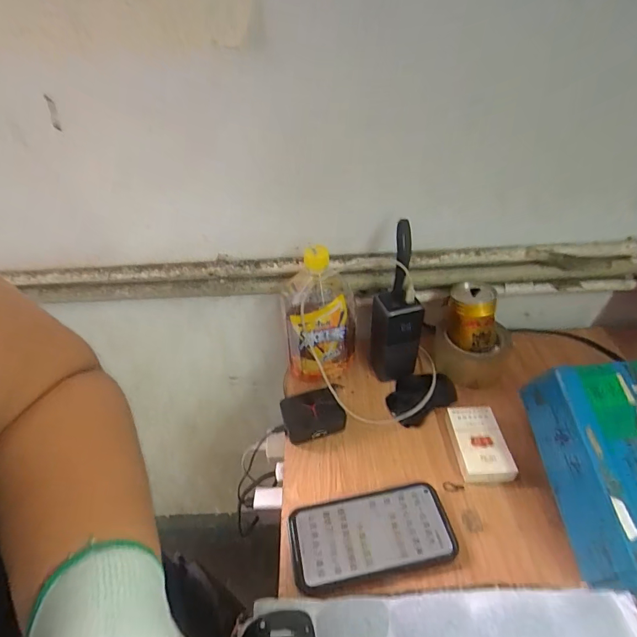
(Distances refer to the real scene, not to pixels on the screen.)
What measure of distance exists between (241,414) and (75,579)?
612mm

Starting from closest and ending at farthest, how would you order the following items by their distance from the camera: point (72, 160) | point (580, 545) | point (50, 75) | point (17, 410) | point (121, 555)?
point (121, 555), point (17, 410), point (580, 545), point (50, 75), point (72, 160)

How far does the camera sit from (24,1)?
0.378 m

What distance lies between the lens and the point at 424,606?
0.992 ft

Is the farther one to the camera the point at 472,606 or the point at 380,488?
the point at 380,488

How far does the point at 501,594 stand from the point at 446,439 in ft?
0.710

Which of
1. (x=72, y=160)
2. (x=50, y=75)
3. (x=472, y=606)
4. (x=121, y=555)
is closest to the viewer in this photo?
(x=121, y=555)

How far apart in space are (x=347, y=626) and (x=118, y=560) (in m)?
0.206

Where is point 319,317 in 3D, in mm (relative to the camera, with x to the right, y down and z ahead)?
(1, -2, 502)

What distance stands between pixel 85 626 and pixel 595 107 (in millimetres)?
529

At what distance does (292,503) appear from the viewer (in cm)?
46.0

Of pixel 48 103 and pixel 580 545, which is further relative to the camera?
pixel 48 103

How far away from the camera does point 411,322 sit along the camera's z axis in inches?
20.49

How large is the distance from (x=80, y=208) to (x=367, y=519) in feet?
1.682

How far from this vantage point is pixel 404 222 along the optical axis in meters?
0.505

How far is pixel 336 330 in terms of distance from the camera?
52.2 centimetres

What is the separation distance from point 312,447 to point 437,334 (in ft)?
0.955

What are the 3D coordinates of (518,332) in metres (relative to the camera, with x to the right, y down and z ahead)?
(0.322, 0.023, 0.651)

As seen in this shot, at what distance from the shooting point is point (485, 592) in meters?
0.300

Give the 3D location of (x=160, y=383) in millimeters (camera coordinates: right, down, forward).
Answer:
(-281, 116, 718)

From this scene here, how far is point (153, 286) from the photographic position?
570 millimetres

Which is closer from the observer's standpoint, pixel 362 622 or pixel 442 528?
pixel 362 622

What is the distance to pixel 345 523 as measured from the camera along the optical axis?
0.428 m
